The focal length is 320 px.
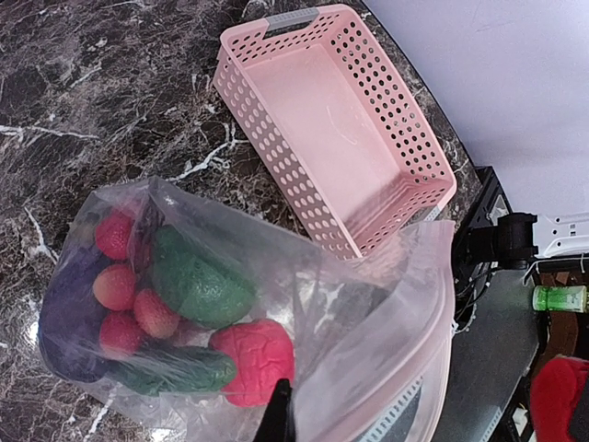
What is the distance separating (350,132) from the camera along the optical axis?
0.419 metres

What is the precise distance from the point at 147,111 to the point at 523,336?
0.896 m

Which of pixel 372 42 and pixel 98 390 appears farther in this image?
pixel 372 42

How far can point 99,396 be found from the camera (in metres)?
0.250

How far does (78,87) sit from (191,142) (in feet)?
0.495

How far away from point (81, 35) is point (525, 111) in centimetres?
73.4

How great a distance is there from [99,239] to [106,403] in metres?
0.173

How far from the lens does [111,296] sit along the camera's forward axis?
0.763ft

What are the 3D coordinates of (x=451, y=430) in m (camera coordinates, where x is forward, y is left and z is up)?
(0.458, -0.317, -0.399)

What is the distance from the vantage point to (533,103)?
1.451 ft

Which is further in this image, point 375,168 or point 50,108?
point 375,168

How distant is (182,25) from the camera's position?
1.099 ft

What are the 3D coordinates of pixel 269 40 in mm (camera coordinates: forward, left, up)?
(329, 20, 214)

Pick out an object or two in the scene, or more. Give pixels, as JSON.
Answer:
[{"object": "pale pink zipper", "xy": [441, 304]}, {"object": "clear bag", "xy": [368, 350]}, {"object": "food", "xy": [204, 291]}]

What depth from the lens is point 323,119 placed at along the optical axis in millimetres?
401

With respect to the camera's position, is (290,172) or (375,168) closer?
(290,172)

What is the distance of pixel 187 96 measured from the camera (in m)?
0.331

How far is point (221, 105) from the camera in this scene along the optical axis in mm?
347
